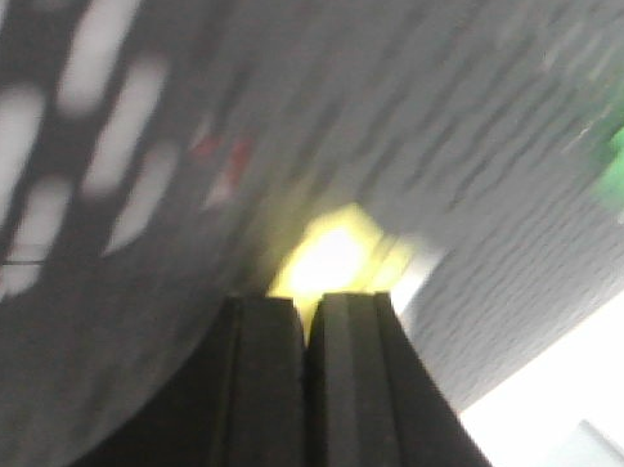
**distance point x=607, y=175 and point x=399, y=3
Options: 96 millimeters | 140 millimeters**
140 millimeters

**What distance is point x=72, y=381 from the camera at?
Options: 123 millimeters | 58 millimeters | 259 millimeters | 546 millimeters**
123 millimeters

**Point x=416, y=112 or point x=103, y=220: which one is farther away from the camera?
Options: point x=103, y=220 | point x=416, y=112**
point x=416, y=112

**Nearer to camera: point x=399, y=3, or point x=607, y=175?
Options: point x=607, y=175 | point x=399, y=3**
point x=399, y=3

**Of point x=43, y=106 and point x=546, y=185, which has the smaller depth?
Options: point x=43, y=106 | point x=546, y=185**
point x=43, y=106

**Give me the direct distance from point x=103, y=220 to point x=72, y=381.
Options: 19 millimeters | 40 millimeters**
40 millimeters

